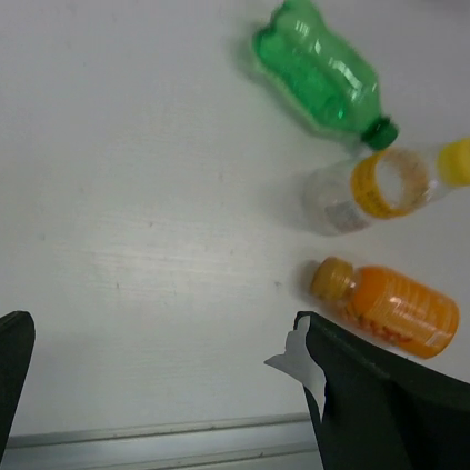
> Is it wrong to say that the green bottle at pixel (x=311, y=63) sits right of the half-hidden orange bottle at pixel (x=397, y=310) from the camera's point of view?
Yes.
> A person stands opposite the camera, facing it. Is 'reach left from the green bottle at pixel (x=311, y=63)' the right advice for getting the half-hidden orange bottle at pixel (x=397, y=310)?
Yes.
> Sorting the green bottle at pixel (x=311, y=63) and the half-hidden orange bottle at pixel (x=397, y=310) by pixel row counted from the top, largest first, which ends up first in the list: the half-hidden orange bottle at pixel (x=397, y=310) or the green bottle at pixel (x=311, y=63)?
The half-hidden orange bottle.
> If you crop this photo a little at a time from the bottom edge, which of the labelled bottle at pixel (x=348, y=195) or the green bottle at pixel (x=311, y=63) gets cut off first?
The labelled bottle.
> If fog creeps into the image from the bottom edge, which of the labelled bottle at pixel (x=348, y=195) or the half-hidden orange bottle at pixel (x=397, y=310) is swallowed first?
The half-hidden orange bottle.
